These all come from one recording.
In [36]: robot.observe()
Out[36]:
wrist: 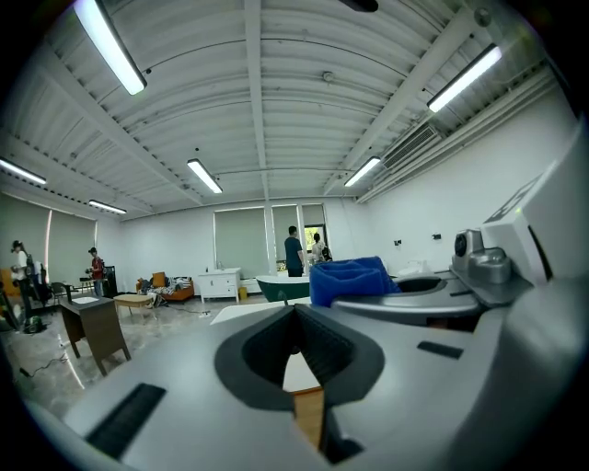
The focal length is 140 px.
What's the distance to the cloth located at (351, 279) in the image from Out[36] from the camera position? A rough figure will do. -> Around 0.1 m.
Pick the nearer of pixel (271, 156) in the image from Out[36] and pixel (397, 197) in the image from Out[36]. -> Pixel (271, 156) in the image from Out[36].
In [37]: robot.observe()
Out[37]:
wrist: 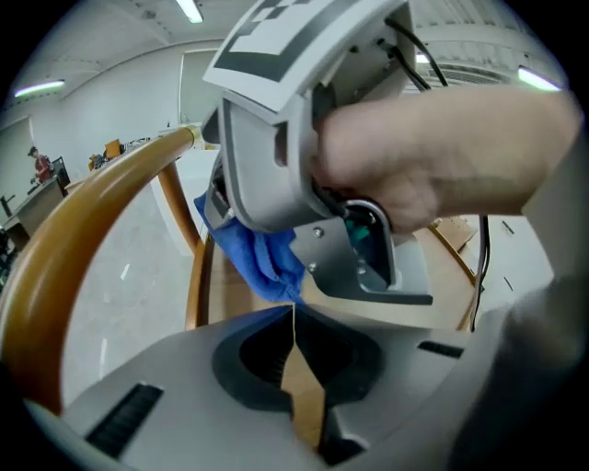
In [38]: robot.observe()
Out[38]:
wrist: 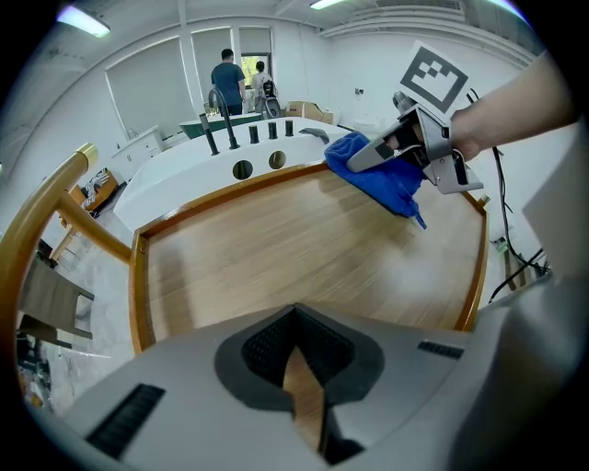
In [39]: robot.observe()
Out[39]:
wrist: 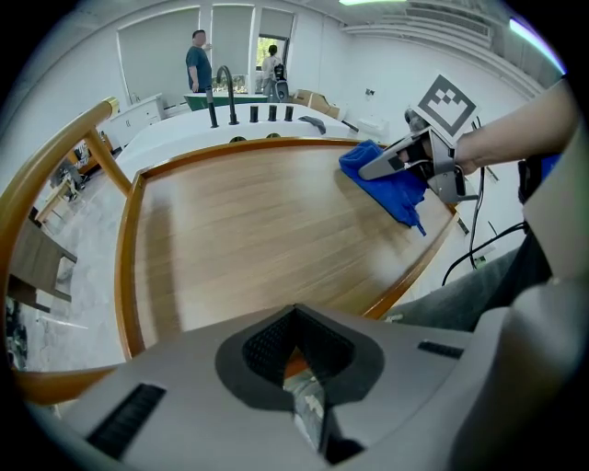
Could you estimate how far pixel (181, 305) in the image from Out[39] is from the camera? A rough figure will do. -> Around 0.1 m.
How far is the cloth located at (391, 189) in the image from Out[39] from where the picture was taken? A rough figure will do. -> Around 0.2 m.
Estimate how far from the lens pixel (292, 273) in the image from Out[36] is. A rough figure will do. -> Around 3.3 m.
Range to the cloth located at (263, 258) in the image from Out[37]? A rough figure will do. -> Around 0.1 m.
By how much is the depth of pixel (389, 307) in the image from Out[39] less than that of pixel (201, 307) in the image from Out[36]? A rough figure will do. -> 2.6 m.
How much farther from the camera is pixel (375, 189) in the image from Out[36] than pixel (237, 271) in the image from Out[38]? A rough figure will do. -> 3.3 m.
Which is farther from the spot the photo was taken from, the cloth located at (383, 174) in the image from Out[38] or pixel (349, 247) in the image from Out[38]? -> The cloth located at (383, 174) in the image from Out[38].
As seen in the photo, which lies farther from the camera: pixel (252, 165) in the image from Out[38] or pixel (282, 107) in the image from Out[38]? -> Pixel (282, 107) in the image from Out[38].
